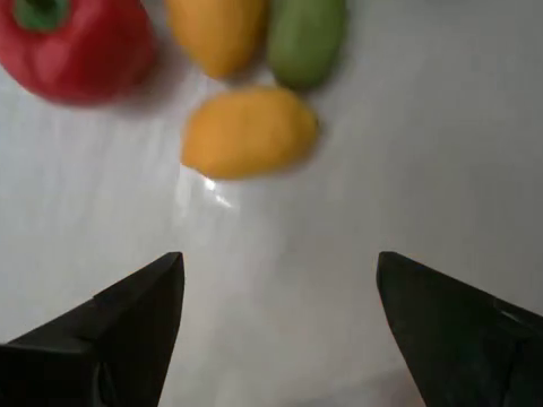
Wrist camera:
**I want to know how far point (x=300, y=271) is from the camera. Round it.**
Around 25 cm

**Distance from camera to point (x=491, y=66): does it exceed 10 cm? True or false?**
True

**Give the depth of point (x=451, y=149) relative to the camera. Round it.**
Around 23 cm

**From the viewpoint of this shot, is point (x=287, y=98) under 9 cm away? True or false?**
False

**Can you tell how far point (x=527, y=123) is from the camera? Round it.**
Around 23 cm

